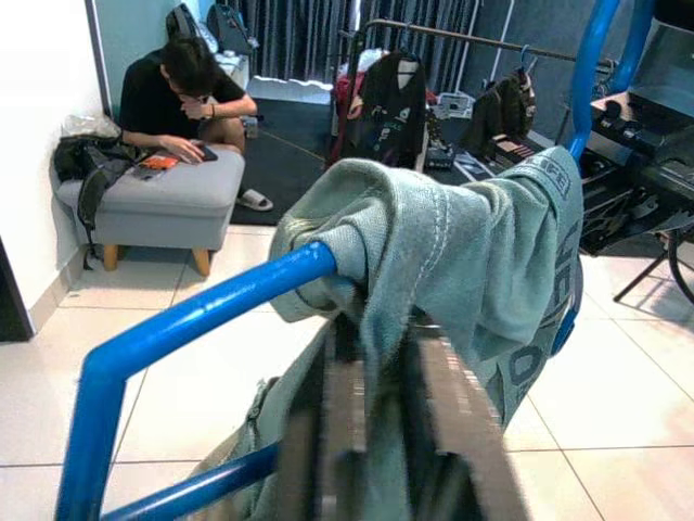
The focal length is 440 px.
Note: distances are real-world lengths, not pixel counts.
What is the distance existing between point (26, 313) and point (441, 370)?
4.550 ft

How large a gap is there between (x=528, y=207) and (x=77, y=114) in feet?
5.328

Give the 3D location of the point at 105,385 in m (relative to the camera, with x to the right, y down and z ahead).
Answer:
(-0.041, 0.021, 0.073)

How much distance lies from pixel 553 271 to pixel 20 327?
1377mm

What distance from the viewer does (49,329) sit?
47.42 inches

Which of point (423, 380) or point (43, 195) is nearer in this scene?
point (423, 380)

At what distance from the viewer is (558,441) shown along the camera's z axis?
1142 millimetres

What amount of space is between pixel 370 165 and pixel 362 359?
4.3 centimetres

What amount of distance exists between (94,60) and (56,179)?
1.669ft

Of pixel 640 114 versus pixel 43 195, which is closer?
pixel 640 114

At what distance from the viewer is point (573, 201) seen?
16.4 cm

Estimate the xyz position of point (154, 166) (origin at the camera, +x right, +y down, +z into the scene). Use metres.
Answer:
(-0.633, -0.295, 1.421)

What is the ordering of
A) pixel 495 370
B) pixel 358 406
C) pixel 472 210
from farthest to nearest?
pixel 495 370, pixel 472 210, pixel 358 406

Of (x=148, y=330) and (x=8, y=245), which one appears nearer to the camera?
(x=148, y=330)

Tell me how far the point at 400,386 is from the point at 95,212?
141.8 cm

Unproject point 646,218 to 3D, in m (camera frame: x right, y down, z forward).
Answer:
(0.134, -0.018, 0.199)

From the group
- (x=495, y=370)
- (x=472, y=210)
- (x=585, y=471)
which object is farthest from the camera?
(x=585, y=471)

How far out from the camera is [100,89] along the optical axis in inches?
61.23

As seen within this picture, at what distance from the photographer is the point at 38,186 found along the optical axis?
1199mm

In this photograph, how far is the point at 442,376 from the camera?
0.243 feet

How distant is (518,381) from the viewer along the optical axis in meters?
0.178

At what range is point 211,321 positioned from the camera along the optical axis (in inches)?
3.30

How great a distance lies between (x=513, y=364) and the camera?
0.173m
